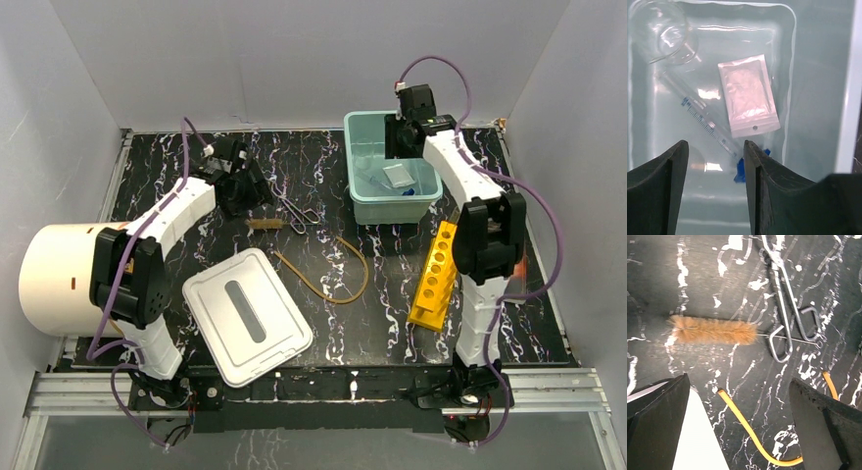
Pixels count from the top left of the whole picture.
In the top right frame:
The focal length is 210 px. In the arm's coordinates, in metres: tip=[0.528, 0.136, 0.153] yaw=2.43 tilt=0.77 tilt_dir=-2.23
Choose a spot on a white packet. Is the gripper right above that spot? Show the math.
White packet: at (748, 98)
Where the gripper would land: (723, 122)
Gap right in the image: about 0.033 m
Gap up in the image: about 0.032 m
Image right, in the arm's axes = (cos(yaw), sin(yaw)) = (cos(2.43), sin(2.43)) = (-0.757, 0.653)
Image up, in the arm's axes = (-sin(yaw), cos(yaw)) = (-0.653, -0.757)
Move = gap right * image right + gap up * image up = 0.033 * (-0.757, 0.653) + 0.032 * (-0.653, -0.757) = (-0.046, -0.003) m
Target = tip + move = (0.528, 0.136) + (-0.046, -0.003) = (0.482, 0.133) m
Distance to move = sqrt((-0.046)^2 + (-0.003)^2) = 0.046 m
Lined up (within 0.02 m)? 0.046 >= 0.02, so no
